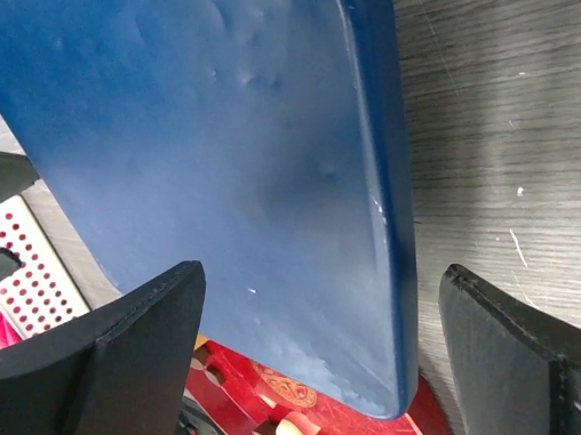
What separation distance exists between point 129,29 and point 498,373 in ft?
0.415

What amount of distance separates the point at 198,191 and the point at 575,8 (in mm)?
125

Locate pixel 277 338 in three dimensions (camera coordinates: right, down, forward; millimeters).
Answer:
(-5, 50, 205)

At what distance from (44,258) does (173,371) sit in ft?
1.849

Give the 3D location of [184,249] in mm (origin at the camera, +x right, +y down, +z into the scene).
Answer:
(-43, 13, 206)

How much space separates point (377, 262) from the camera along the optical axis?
0.135 metres

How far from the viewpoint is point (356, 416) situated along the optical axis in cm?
33.0

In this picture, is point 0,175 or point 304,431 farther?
point 304,431

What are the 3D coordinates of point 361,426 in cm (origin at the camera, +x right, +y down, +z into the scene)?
(4.9, 14.2, 33.5)

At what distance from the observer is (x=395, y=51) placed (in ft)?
0.354

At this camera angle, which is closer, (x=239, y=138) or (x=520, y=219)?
(x=239, y=138)

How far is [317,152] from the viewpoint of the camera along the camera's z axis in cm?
12.4

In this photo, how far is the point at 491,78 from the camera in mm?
148

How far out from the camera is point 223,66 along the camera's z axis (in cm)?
12.6

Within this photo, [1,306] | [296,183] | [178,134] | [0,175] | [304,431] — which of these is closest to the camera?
[296,183]

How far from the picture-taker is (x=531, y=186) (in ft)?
0.520

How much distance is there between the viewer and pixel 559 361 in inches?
2.79

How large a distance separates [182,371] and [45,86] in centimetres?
12.3

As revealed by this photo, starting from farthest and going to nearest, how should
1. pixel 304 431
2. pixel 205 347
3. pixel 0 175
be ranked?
pixel 205 347
pixel 304 431
pixel 0 175

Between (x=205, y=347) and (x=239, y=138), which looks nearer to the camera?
(x=239, y=138)

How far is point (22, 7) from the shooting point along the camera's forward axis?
16.2 cm

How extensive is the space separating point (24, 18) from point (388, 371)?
169 mm

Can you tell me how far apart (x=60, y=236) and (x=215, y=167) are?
480mm
